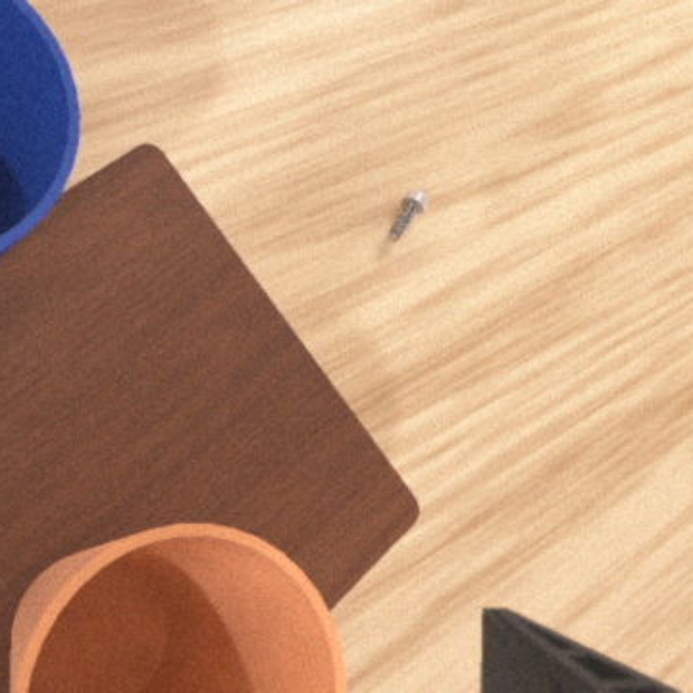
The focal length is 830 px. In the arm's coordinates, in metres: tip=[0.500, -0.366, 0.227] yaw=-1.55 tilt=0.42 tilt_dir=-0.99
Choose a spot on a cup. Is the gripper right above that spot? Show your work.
Cup: pixel (176, 620)
Where the gripper would land: (65, 578)
Error right in the picture: about 0.050 m
Error up in the picture: about -0.020 m
Picture right, in the arm's axes = (cos(yaw), sin(yaw)) = (cos(-1.55), sin(-1.55)) = (0.021, -1.000)
Picture up, in the arm's axes = (-sin(yaw), cos(yaw)) = (1.000, 0.021)
Move = error right * picture right + error up * picture up = 0.050 * (0.021, -1.000) + (-0.020) * (1.000, 0.021) = (-0.019, -0.050) m
Target = tip + move = (0.500, -0.366) + (-0.019, -0.050) = (0.481, -0.416) m
Distance to move = sqrt((-0.019)^2 + (-0.050)^2) = 0.053 m
Lined up (within 0.02 m)? 0.053 >= 0.02, so no
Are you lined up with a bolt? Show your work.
Bolt: pixel (412, 208)
Where the gripper would land: (65, 578)
Error right in the picture: about 0.161 m
Error up in the picture: about 0.157 m
Picture right, in the arm's axes = (cos(yaw), sin(yaw)) = (cos(-1.55), sin(-1.55)) = (0.021, -1.000)
Picture up, in the arm's axes = (-sin(yaw), cos(yaw)) = (1.000, 0.021)
Move = error right * picture right + error up * picture up = 0.161 * (0.021, -1.000) + 0.157 * (1.000, 0.021) = (0.160, -0.158) m
Target = tip + move = (0.500, -0.366) + (0.160, -0.158) = (0.660, -0.524) m
Distance to move = sqrt(0.160^2 + (-0.158)^2) = 0.225 m
Lined up (within 0.02 m)? 0.225 >= 0.02, so no
